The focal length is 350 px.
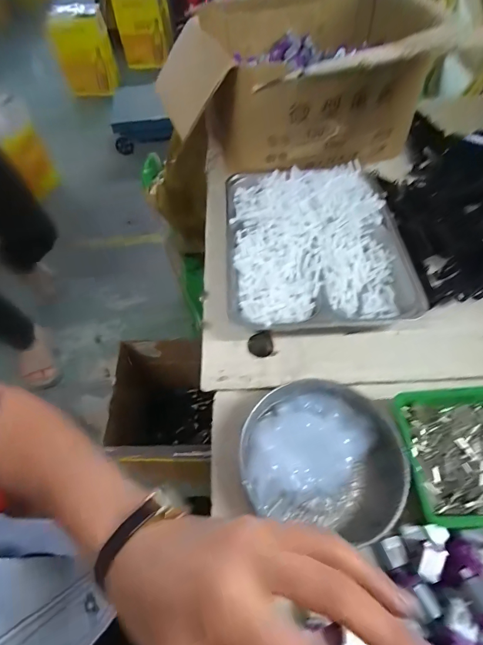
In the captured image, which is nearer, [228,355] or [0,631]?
[0,631]

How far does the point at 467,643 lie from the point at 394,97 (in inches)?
23.28

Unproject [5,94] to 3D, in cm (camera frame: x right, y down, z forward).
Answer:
(-143.8, -138.8, 215.1)

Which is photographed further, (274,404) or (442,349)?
(442,349)

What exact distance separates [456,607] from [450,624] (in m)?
0.011

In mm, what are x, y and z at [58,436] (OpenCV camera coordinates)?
(-146, 91, 282)

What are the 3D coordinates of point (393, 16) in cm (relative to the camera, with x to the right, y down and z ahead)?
(25.4, -51.0, 58.8)

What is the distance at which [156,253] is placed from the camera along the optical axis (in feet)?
5.095

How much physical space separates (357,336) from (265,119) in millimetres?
295

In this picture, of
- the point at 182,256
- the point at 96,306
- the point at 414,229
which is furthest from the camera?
the point at 96,306

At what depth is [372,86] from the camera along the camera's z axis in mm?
470

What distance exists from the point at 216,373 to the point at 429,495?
0.747 feet

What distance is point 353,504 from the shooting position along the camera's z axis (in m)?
0.318

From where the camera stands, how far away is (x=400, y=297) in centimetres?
41.1

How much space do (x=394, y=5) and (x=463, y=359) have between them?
23.05 inches

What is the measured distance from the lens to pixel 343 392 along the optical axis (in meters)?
0.346

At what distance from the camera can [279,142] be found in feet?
1.606

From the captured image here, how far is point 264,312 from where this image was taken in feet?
1.300

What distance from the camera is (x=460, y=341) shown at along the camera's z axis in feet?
1.327

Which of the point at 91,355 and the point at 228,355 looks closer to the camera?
the point at 228,355

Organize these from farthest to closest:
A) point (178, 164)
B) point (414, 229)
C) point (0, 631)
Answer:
point (178, 164) → point (414, 229) → point (0, 631)

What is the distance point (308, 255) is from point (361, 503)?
10.72 inches

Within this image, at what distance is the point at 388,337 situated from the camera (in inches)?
16.22
